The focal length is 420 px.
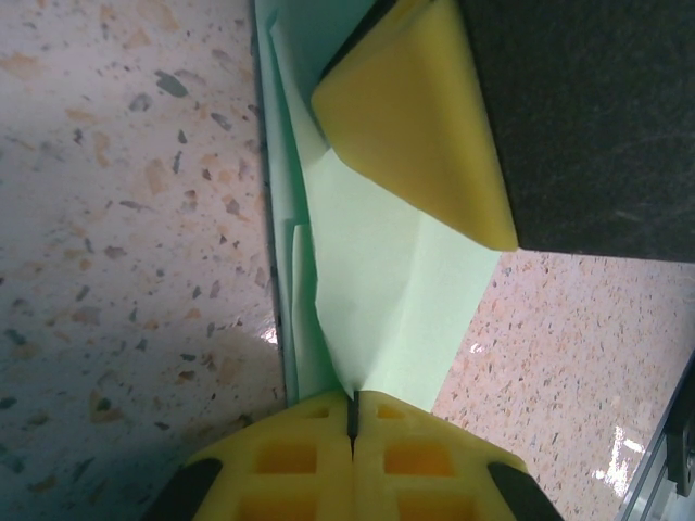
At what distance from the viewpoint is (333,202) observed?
88 mm

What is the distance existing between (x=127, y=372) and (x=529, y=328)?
0.429 feet

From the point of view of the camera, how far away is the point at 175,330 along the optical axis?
0.071 metres

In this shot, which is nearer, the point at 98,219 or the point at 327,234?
the point at 98,219

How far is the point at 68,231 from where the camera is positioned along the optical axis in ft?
0.196

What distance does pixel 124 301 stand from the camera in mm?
65

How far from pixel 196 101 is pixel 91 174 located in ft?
0.067

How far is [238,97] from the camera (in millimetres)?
75

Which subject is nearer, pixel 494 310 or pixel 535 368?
pixel 494 310

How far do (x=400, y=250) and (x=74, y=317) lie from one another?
6.7 cm

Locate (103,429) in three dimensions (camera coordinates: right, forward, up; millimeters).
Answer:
(-38, 65, -26)

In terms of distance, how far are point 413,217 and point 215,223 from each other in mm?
49

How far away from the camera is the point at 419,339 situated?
0.363 feet

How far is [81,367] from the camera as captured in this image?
62 millimetres

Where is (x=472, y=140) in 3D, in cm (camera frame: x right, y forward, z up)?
(1.5, 5.1, 1.5)

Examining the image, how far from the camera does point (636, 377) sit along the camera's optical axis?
0.782 ft

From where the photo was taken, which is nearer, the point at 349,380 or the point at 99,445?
the point at 99,445

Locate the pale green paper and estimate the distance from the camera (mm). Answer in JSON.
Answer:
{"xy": [380, 282], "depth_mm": 98}
